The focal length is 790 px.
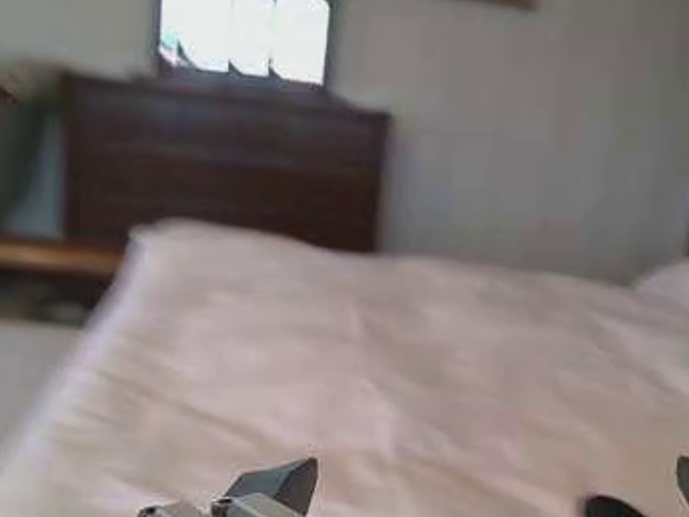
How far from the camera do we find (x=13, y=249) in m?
1.53

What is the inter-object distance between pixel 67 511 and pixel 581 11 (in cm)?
338.4

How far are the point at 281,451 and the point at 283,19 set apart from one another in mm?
2917

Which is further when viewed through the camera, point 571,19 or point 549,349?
point 571,19

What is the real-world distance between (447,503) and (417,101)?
303.3cm

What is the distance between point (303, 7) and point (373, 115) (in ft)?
2.15

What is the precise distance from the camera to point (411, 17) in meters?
3.39

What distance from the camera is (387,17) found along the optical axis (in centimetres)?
338.5

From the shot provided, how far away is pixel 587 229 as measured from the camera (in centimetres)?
362.2

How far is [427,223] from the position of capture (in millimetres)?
3570

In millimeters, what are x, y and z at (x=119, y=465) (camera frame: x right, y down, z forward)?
(-165, 155, 607)

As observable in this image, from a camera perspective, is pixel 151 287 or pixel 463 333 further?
pixel 151 287

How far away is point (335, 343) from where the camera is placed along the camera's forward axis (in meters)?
0.90

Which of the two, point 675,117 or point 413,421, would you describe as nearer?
point 413,421

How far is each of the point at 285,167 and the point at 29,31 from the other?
118.9cm

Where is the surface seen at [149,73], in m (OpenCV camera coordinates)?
(-0.761, -0.733, 3.302)

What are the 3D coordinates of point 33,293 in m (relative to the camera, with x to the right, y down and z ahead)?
(-1.150, 0.136, 3.131)

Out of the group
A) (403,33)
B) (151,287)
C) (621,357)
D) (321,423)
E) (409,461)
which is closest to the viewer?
(409,461)

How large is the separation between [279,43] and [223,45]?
22.4 centimetres

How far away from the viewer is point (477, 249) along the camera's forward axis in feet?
11.85

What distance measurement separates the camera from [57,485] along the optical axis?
57.2 cm

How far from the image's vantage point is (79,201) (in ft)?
9.74

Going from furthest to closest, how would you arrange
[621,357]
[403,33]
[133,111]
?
1. [403,33]
2. [133,111]
3. [621,357]
